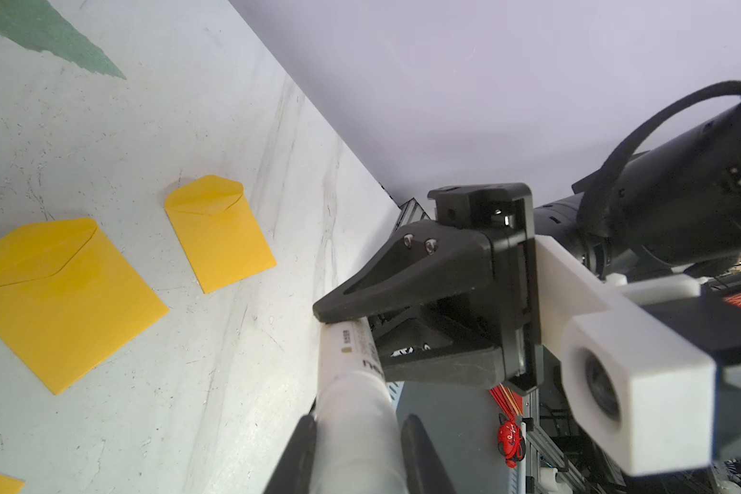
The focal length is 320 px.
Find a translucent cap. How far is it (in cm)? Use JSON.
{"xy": [357, 465], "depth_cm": 7.0}
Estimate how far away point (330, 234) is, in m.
0.57
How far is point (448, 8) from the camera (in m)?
0.54
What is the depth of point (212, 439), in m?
0.34
